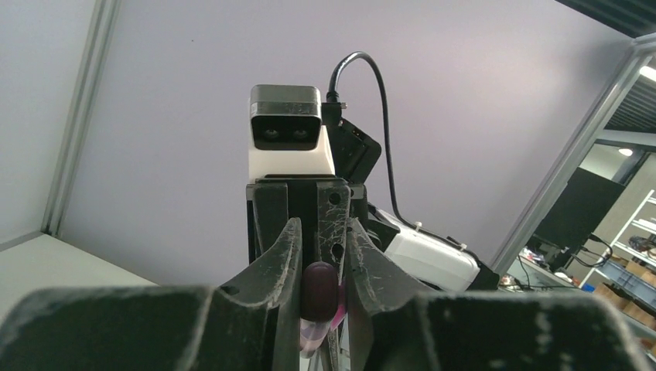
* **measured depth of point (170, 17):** 712 millimetres
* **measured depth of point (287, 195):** 199 millimetres
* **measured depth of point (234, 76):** 729 millimetres
